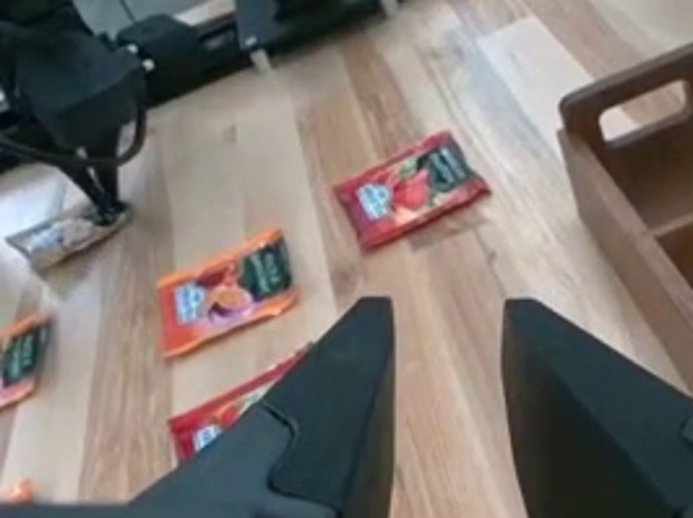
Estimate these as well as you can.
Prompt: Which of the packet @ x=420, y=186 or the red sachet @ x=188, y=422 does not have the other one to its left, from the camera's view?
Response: The red sachet.

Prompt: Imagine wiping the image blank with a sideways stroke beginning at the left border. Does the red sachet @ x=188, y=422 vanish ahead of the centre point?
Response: Yes.

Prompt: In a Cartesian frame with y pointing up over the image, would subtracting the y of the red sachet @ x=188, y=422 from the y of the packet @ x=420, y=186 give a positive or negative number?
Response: Positive.

